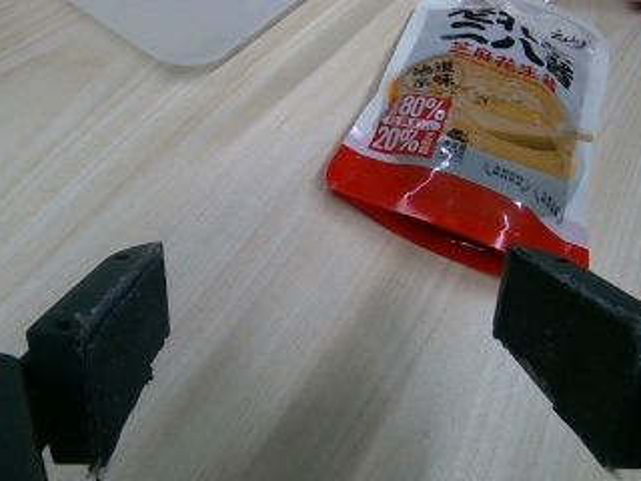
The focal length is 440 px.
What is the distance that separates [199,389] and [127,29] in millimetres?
150

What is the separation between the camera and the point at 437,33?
0.193m

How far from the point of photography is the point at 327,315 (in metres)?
0.138

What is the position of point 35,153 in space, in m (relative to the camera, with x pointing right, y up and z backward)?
(-0.101, 0.031, -0.147)

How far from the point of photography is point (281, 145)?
16.6 cm

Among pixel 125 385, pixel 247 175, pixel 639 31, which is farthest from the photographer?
pixel 639 31

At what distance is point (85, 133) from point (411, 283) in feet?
0.422

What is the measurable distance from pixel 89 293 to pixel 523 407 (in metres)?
0.126

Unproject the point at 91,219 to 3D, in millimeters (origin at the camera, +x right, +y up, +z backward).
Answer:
(-76, 7, -139)

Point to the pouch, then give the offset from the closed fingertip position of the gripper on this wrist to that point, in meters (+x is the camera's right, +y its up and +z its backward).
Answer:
(479, 111), offset (0.056, 0.056, -0.051)

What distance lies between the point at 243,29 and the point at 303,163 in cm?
6.9

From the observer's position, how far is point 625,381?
0.067 m

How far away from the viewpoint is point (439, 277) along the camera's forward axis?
0.152 m

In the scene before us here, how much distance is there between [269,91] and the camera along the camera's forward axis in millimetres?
178

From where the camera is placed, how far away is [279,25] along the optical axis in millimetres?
196

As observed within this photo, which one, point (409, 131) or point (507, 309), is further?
point (409, 131)

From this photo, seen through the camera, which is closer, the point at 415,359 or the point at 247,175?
the point at 415,359

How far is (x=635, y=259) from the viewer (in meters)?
0.169
